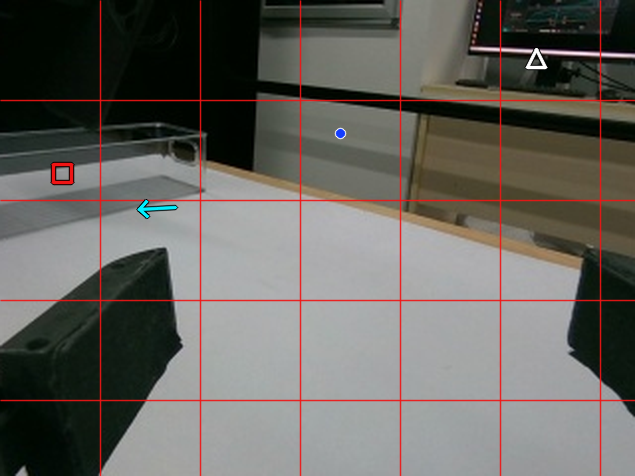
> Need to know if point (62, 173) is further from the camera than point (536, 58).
No
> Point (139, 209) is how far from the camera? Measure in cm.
About 48 cm
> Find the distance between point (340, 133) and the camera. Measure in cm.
About 171 cm
